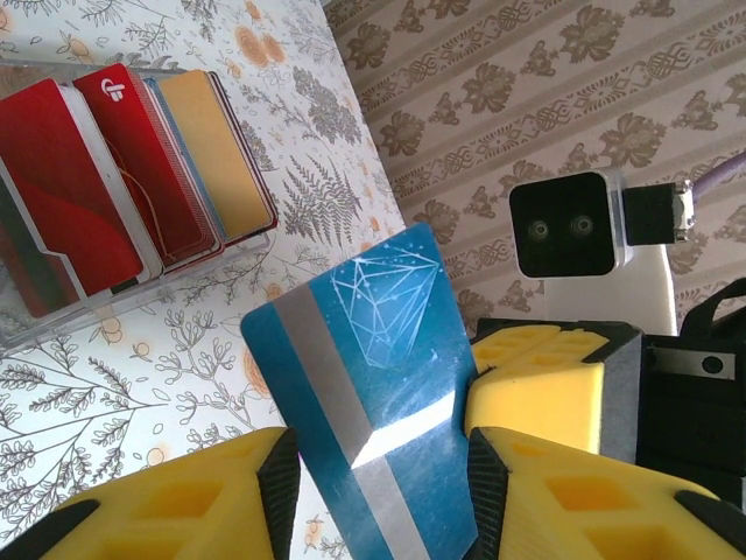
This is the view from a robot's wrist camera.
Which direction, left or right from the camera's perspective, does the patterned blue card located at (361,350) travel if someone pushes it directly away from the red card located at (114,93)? right
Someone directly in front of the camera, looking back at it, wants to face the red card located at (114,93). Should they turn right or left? right
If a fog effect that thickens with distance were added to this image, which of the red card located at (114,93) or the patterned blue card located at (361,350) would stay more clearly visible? the patterned blue card
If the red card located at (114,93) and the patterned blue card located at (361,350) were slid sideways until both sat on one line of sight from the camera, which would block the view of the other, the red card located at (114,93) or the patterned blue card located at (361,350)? the patterned blue card
